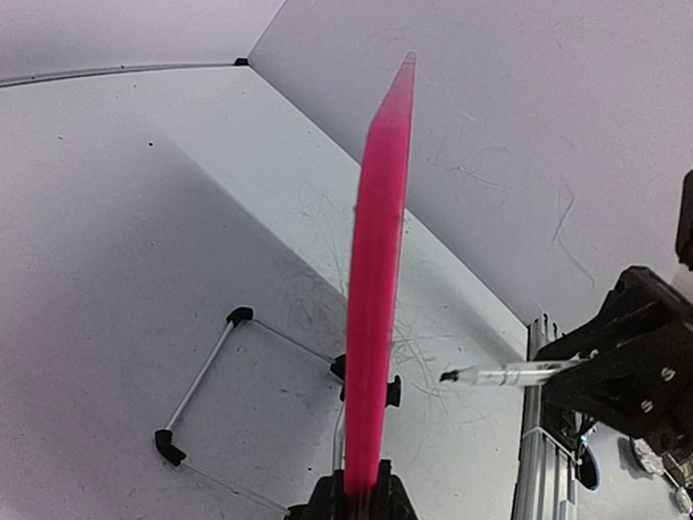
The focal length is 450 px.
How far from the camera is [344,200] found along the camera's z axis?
0.655 meters

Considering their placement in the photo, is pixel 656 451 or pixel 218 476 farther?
pixel 218 476

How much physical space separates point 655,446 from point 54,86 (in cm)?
62.2

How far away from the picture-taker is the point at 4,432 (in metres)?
0.200

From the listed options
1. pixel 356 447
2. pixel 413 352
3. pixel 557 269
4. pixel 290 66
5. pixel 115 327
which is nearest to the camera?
pixel 356 447

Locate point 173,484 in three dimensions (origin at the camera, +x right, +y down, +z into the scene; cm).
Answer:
(-11.2, 14.4, 25.1)

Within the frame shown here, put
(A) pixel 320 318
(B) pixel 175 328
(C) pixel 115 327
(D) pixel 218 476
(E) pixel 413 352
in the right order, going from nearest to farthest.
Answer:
1. (D) pixel 218 476
2. (C) pixel 115 327
3. (B) pixel 175 328
4. (A) pixel 320 318
5. (E) pixel 413 352

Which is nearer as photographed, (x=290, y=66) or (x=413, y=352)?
(x=413, y=352)

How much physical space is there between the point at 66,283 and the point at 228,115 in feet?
1.277

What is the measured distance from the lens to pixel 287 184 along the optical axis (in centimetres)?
58.4

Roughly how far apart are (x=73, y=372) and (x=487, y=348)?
536mm

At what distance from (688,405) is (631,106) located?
59.3cm

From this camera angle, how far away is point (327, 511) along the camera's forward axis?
7.4 cm

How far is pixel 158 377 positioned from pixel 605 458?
713mm

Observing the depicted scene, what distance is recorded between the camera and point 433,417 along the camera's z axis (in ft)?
1.478

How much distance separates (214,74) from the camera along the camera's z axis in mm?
673

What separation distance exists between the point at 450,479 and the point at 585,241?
0.491 metres

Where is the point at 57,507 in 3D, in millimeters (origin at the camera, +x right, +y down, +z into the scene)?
(-166, 140, 194)

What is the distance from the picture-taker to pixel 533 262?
2.437 ft

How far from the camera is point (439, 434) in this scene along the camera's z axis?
43.9 centimetres

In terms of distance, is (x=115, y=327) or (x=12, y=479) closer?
(x=12, y=479)

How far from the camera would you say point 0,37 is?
34.0 cm

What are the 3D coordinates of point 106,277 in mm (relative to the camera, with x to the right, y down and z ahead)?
(-189, 13, 321)
